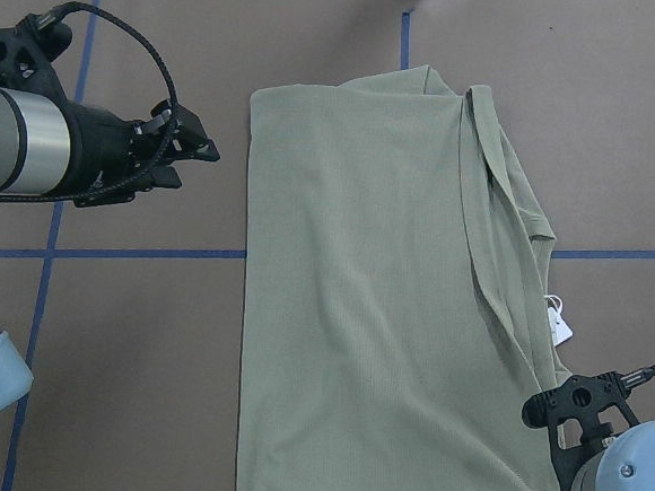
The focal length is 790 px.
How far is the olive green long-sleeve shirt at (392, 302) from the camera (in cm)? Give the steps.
Edge pixels: (238, 302), (546, 302)
Actual size ≈ 33.7 cm
Apparent size = 546 − 238 = 308 px
Distance from the camera = focal length × actual size / apparent size = 790 × 33.7 / 308 = 86.4 cm
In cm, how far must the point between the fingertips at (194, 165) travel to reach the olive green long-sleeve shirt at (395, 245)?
23.4
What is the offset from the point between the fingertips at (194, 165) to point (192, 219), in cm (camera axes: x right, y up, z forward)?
-4.2, -3.1, 13.5
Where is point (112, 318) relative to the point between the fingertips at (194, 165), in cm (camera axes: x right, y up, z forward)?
-11.7, -14.7, 9.2
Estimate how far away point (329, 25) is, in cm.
101.7
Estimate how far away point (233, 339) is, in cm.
85.9
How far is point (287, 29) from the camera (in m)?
1.016
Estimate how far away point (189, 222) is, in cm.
90.7
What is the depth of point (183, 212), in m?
0.915
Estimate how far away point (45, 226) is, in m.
0.901
